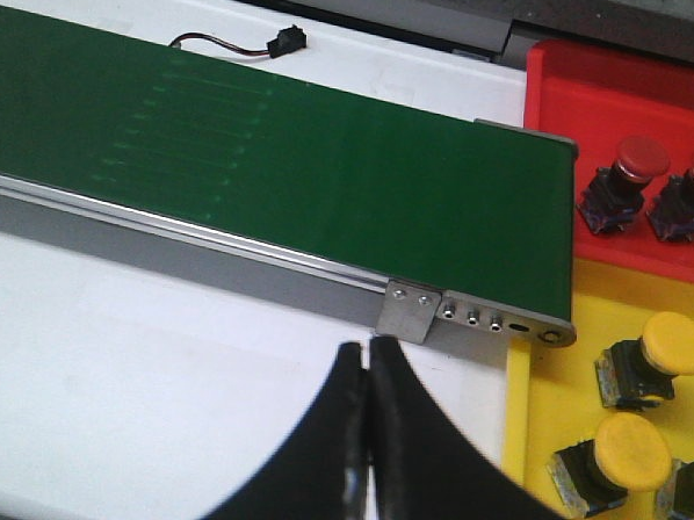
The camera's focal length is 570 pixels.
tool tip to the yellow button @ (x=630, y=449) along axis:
13.2 cm
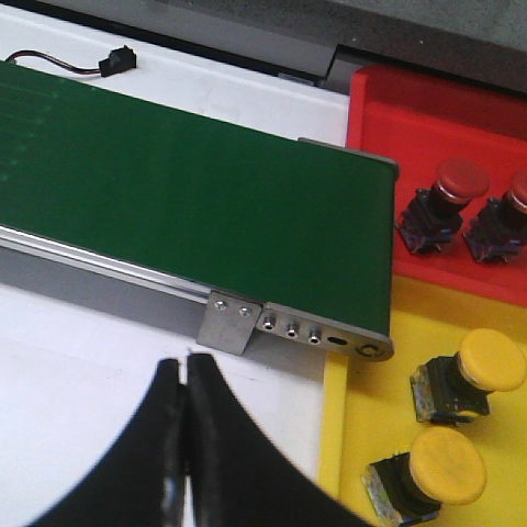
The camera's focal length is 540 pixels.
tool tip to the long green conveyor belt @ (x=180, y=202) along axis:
25.9 cm
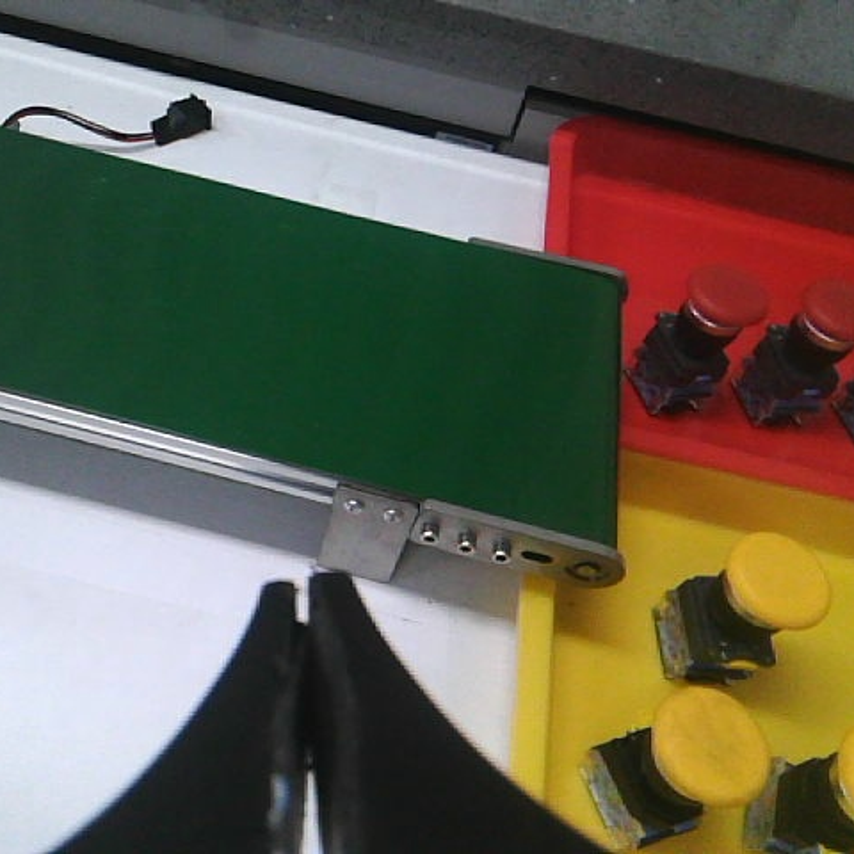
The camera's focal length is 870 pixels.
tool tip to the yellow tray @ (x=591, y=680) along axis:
21.1 cm
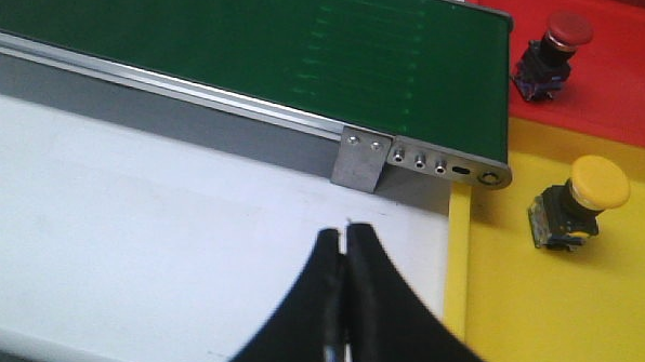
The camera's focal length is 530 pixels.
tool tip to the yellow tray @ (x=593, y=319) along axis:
18.8 cm
